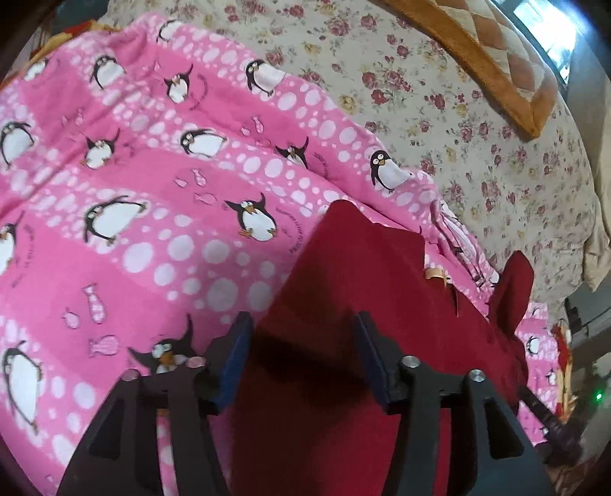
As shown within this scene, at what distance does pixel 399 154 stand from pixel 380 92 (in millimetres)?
92

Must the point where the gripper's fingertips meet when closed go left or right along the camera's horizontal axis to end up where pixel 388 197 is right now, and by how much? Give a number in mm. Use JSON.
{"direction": "right", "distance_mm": 104}

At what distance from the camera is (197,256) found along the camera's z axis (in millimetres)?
147

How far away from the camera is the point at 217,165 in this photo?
0.21 metres

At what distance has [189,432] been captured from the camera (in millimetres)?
43

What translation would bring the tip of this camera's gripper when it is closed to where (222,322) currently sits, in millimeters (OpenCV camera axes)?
(-50, 6, 0)

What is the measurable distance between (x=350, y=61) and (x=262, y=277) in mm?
306

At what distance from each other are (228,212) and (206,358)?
13.4 cm

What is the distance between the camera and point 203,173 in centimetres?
19.6

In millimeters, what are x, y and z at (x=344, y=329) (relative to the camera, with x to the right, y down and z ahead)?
(21, 41, 124)

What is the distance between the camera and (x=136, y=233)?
12.9cm

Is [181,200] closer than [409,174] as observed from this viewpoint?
Yes

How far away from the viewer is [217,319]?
0.13 m

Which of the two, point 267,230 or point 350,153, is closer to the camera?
point 267,230

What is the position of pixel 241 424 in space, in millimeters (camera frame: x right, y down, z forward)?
(-33, 87, 96)

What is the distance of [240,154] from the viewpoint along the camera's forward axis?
0.24 meters

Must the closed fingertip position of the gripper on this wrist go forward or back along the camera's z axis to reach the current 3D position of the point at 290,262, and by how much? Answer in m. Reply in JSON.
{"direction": "forward", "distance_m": 0.055}

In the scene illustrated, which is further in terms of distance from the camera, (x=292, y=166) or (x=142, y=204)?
(x=292, y=166)

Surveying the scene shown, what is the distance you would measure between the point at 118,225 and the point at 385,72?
35.4cm

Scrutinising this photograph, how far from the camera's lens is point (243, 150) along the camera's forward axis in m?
0.24

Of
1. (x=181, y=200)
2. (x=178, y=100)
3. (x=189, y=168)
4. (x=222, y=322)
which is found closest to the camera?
(x=222, y=322)

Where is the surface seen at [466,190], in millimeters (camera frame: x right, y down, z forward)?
(251, -103, 294)

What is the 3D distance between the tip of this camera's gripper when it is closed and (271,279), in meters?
0.05

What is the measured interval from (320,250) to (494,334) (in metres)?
0.34

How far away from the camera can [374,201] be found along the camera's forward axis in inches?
10.98

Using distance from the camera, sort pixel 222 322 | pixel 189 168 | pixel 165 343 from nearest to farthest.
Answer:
pixel 165 343
pixel 222 322
pixel 189 168

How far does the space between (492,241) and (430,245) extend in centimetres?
14.9
